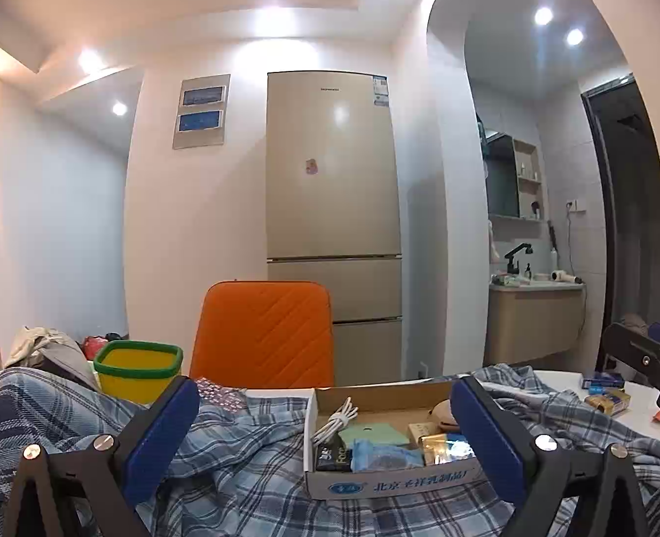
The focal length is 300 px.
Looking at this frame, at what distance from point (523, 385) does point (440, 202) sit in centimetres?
106.4

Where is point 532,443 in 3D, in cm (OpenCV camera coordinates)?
(5.7, 4.7, 5.9)

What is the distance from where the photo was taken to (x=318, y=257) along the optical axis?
1.139 m

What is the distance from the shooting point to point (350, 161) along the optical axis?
1148 mm

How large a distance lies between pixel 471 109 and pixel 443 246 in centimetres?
75.9

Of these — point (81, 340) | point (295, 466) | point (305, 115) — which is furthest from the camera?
point (81, 340)

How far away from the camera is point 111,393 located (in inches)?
12.47

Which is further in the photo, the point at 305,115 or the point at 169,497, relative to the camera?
the point at 305,115

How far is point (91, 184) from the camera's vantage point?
2.404 metres

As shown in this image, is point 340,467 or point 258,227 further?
point 258,227

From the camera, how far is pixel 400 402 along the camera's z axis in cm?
40.6

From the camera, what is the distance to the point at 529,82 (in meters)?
1.617

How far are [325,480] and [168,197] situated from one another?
5.647 ft

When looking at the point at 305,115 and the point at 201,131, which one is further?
the point at 201,131

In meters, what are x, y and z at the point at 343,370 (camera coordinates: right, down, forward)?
(0.054, 0.404, 1.160)

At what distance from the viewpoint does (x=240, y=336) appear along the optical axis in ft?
2.332

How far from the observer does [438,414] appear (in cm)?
30.4

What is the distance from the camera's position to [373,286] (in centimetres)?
117.0

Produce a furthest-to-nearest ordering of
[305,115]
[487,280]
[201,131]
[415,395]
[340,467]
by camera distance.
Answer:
[201,131], [487,280], [305,115], [415,395], [340,467]

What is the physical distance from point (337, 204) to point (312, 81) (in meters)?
0.568

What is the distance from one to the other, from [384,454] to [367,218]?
39.34 inches

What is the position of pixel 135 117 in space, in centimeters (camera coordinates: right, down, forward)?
(-124.5, -100.8, 148.5)

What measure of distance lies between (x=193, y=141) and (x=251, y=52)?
28.68 inches
